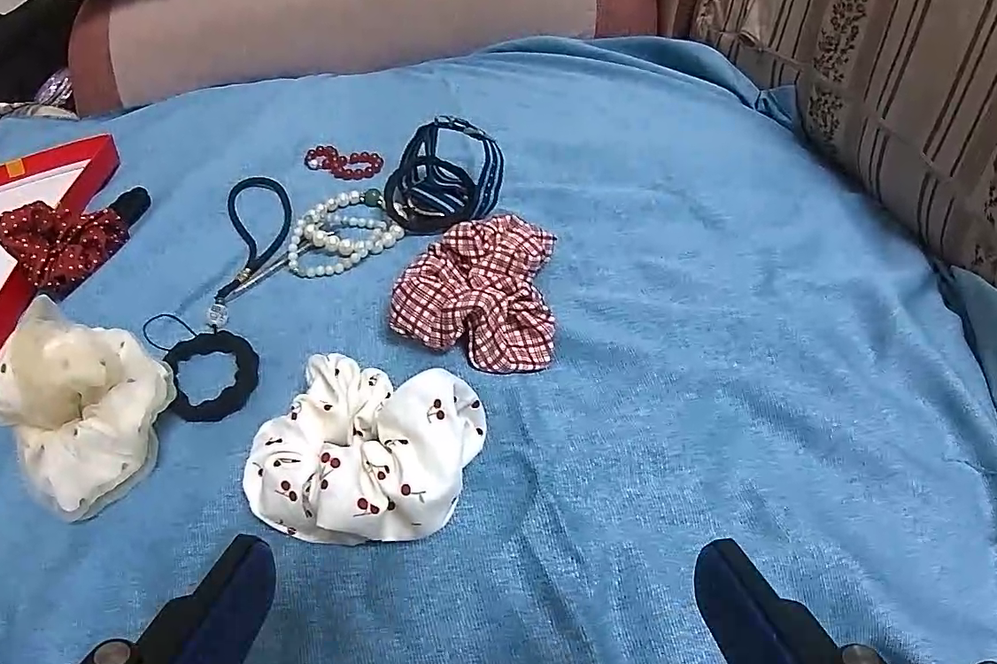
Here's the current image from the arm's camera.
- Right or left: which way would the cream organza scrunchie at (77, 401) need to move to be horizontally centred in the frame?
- right
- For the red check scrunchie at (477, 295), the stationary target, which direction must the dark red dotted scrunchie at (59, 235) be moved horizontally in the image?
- right
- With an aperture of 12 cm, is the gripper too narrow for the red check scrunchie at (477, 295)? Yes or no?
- no
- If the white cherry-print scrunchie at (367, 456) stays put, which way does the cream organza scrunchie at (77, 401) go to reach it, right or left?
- right
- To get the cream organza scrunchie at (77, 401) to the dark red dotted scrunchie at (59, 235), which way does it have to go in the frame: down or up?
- up
